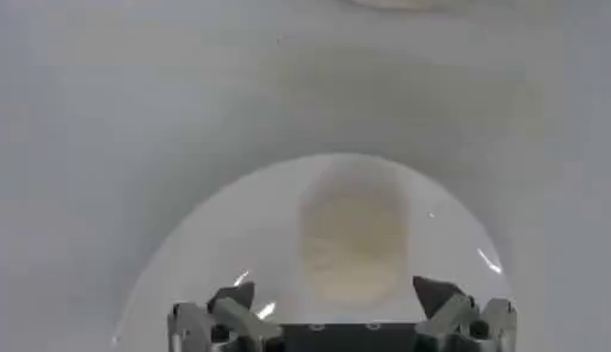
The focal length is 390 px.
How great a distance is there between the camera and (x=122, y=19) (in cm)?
27.7

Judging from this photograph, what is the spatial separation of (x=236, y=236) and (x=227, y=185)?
3.8 cm

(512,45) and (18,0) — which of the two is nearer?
(18,0)

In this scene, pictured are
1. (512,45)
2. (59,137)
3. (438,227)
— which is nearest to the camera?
(59,137)

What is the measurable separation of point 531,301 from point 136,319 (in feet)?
1.078

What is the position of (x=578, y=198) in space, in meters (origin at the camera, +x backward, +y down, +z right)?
(-0.361, 0.022, 0.262)

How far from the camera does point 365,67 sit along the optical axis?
0.319m

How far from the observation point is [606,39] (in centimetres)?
38.4

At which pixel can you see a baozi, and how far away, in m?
[351,245], 0.299 m

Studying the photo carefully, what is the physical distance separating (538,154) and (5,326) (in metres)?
0.436

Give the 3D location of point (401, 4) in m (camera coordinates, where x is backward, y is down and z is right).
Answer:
(-0.325, -0.142, 0.080)

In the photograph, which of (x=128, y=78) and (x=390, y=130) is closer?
(x=128, y=78)

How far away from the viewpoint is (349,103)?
313 mm

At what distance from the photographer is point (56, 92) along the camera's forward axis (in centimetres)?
26.3

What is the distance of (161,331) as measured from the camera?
10.08 inches

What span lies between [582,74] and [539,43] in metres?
0.057

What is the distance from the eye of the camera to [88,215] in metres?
0.261

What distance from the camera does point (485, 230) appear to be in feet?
1.097
